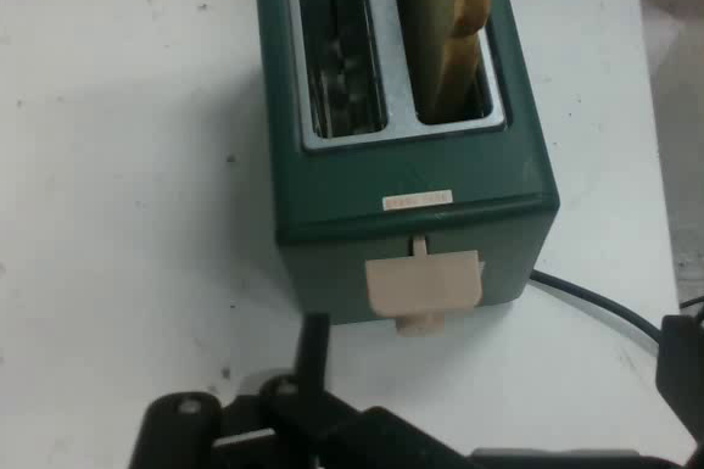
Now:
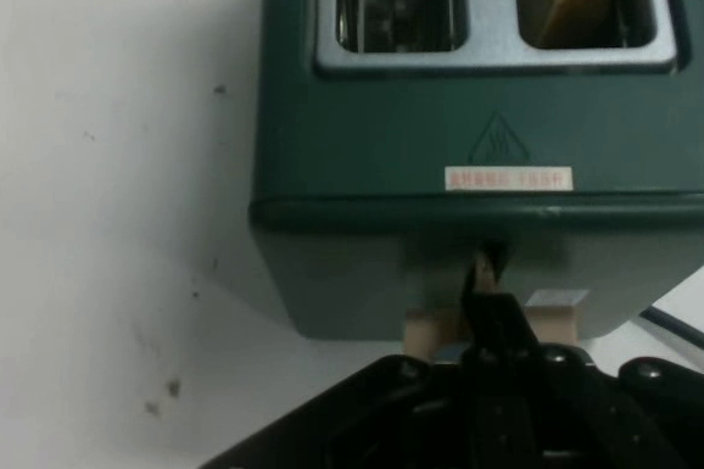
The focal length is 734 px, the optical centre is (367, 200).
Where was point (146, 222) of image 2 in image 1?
[190, 260]
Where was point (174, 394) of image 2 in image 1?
[226, 377]
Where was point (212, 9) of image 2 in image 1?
[217, 100]
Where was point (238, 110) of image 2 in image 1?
[245, 172]
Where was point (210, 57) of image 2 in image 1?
[220, 136]
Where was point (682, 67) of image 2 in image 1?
[509, 125]
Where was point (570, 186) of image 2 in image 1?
[451, 200]
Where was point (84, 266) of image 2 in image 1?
[150, 296]
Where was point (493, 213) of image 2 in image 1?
[411, 220]
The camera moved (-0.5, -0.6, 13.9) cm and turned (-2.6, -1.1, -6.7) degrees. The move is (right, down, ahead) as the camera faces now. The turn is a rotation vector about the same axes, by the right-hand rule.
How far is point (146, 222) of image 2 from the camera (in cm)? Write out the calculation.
Same point in image 1: (190, 260)
Lens distortion: small
Without the rotation = (190, 260) rotated by (2.6, 1.1, 6.7) degrees = (201, 206)
Parallax in x = 201 - 146 = 55 px
Pixels from centre = 201 - 367 = -166 px
Depth = (focal length · move right - pixels from centre · move ahead) / parallax = (734 · (-0.5) - (-166) · 13.9) / 55 = (-367 - (-2307.4)) / 55 = 1940.4 / 55 = 35.3 cm
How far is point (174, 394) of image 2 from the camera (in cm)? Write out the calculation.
Same point in image 1: (226, 377)
Lens distortion: small
Without the rotation = (226, 377) rotated by (2.6, 1.1, 6.7) degrees = (224, 325)
Parallax in y = 325 - 394 = -69 px
Pixels from centre = 325 - 200 = 125 px
Depth = (focal length · move down - pixels from centre · move ahead) / parallax = (734 · (-0.6) - 125 · 13.9) / (-69) = (-440.4 - 1737.5) / (-69) = -2177.9 / (-69) = 31.6 cm
